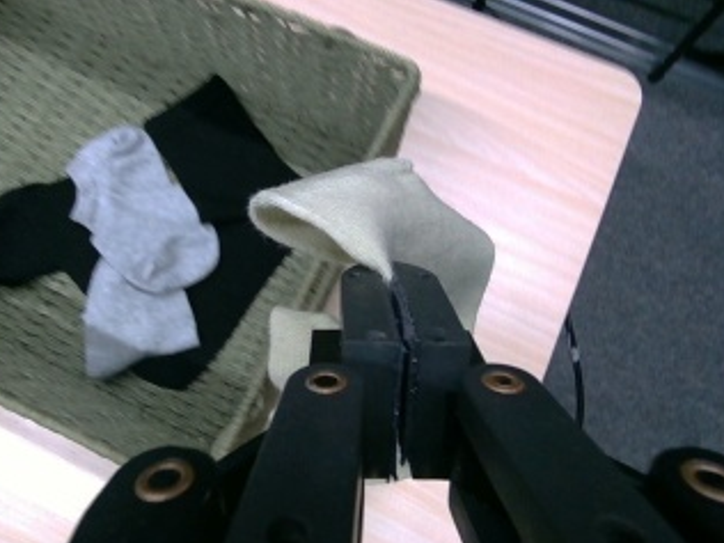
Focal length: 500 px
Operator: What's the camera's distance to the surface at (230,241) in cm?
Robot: About 36.6 centimetres.
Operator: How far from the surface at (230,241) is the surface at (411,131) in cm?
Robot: About 16.7 centimetres.
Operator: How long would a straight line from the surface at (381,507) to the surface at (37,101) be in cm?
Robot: About 40.9 centimetres.
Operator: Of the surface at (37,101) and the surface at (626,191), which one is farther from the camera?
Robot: The surface at (626,191).
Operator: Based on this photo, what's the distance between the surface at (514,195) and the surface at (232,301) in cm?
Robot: About 22.9 centimetres.
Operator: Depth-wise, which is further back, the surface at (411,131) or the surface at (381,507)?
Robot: The surface at (411,131).
